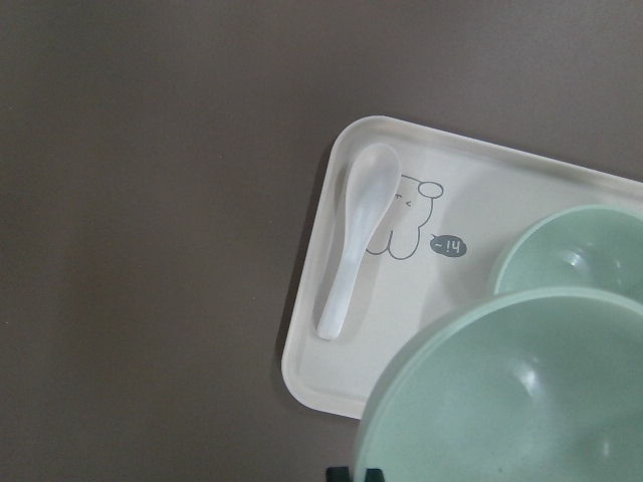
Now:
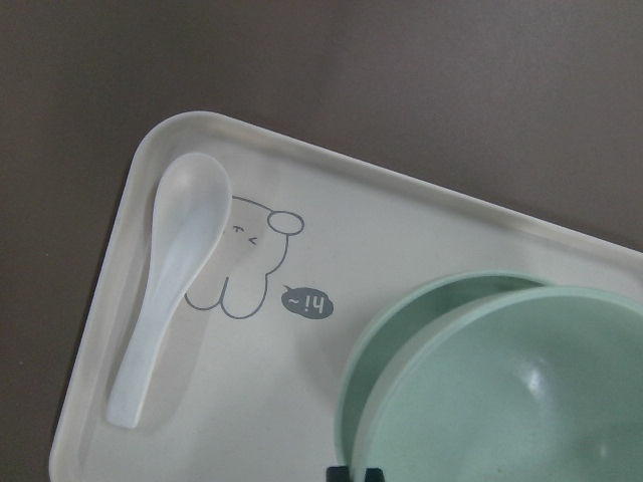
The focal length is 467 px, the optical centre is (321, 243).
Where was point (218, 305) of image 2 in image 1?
[386, 251]
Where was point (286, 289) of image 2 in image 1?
[433, 237]
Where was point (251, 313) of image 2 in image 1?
[409, 255]
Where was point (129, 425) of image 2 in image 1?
[334, 335]
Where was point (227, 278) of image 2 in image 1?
[392, 231]
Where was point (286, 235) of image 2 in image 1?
[431, 198]
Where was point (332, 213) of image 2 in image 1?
[462, 180]
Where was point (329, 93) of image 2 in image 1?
[455, 97]
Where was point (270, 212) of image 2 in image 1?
[419, 183]
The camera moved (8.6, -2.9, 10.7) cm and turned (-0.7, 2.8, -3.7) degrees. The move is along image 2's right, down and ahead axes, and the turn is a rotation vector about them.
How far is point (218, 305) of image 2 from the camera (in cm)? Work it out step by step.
Match in image 1: (386, 251)
Lens distortion: small
Corrected for the turn = (386, 251) rotated by (0.7, -2.8, 3.7) degrees = (362, 249)
Shift in x = 362 - 218 = 144 px
Pixels from centre = 362 - 321 = 41 px
Depth = (focal length * move right - pixels from centre * move ahead) / shift = (467 * 8.6 - 41 * 10.7) / 144 = (4016.2 - 438.7) / 144 = 3577.5 / 144 = 24.8 cm
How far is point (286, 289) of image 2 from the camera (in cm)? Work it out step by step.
Match in image 1: (433, 237)
Lens distortion: small
Corrected for the turn = (433, 237) rotated by (0.7, -2.8, 3.7) degrees = (409, 238)
Shift in x = 409 - 286 = 123 px
Pixels from centre = 409 - 321 = 88 px
Depth = (focal length * move right - pixels from centre * move ahead) / shift = (467 * 8.6 - 88 * 10.7) / 123 = (4016.2 - 941.6) / 123 = 3074.6 / 123 = 25.0 cm
